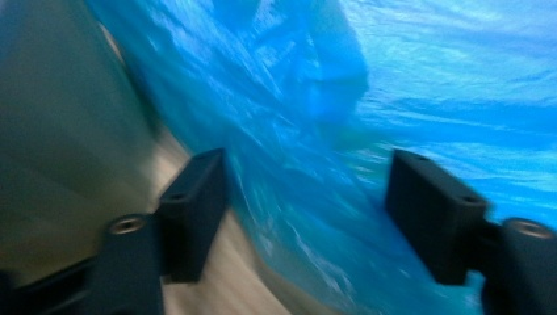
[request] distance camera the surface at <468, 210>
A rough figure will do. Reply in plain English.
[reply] The surface at <468, 210> appears at a camera distance of 7 cm.
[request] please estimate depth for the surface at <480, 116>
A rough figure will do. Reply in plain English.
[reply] From the lens, the surface at <480, 116> is about 12 cm away.
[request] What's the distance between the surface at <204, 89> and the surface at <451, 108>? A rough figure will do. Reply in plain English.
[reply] The Euclidean distance from the surface at <204, 89> to the surface at <451, 108> measures 11 cm.
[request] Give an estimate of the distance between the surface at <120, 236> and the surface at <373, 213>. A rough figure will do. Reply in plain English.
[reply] The estimated distance from the surface at <373, 213> to the surface at <120, 236> is 8 cm.
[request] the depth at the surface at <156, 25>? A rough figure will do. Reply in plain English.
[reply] Along the camera's viewing axis, the surface at <156, 25> is 12 cm out.
